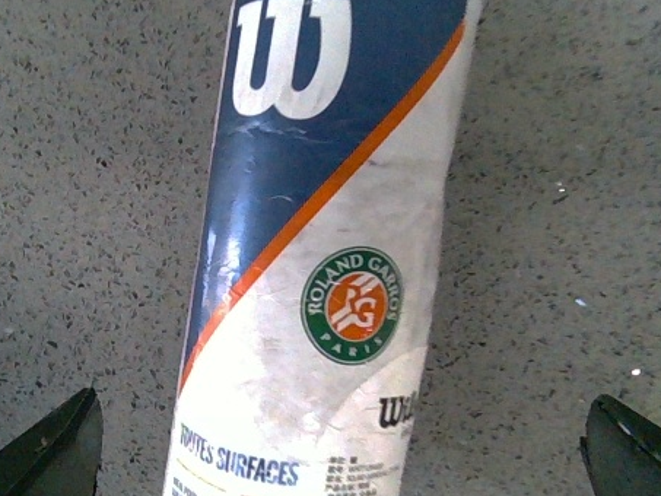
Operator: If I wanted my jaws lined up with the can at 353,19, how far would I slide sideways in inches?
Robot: right 0.3 inches
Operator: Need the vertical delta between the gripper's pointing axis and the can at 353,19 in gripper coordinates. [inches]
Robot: up 2.1 inches
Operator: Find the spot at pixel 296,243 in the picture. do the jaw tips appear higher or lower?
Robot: lower
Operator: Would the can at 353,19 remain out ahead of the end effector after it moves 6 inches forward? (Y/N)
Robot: N
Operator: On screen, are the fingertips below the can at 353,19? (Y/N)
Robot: Y
